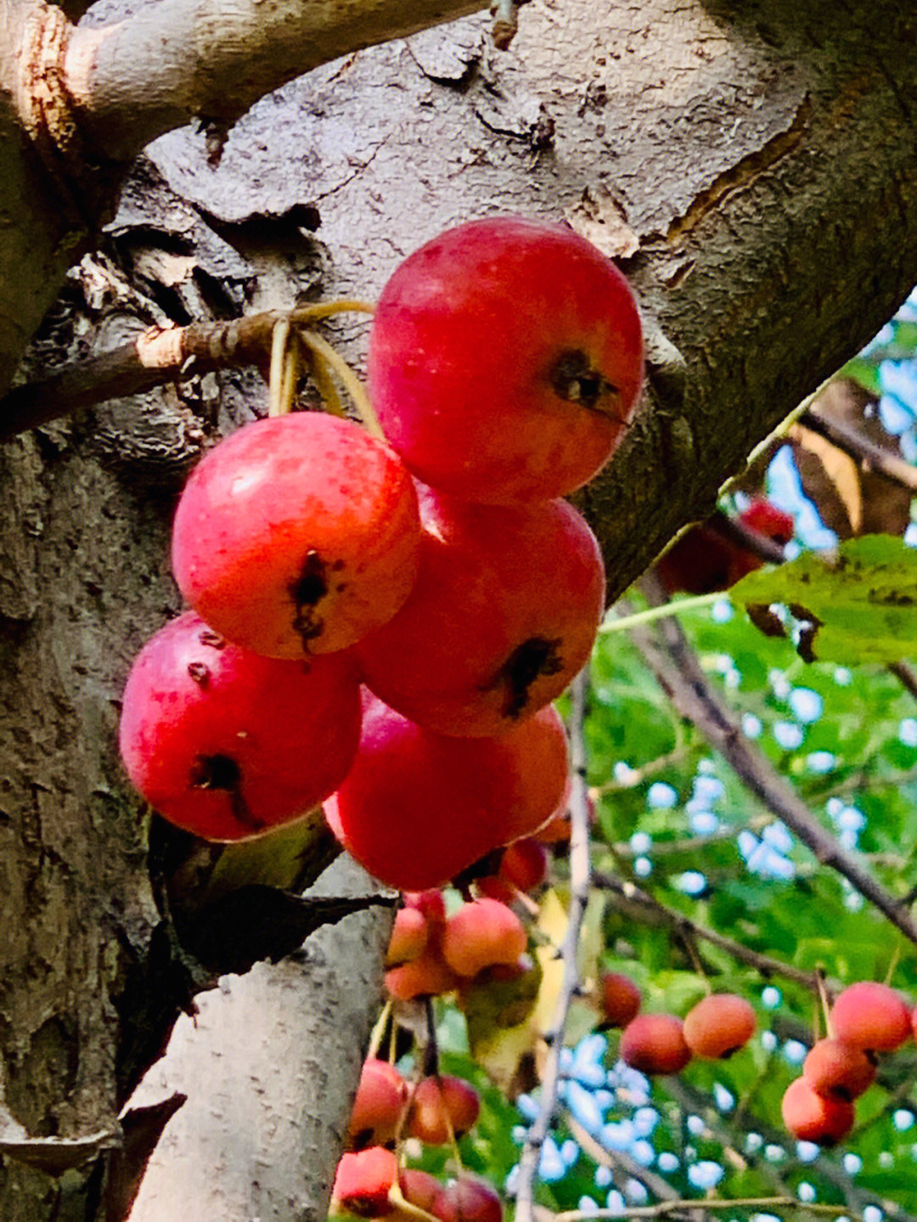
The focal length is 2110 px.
Measure the width of the cluster of crabapples located at (403, 570) from the image. Give it in millimetres. -> 43 millimeters
Please work out how wide the red crabapple located at (504, 361) is. Give it in millimetres. -> 27 millimeters
Quick question, how long is the cluster of crabapples located at (403, 570) (millimetres)? -> 68 millimeters
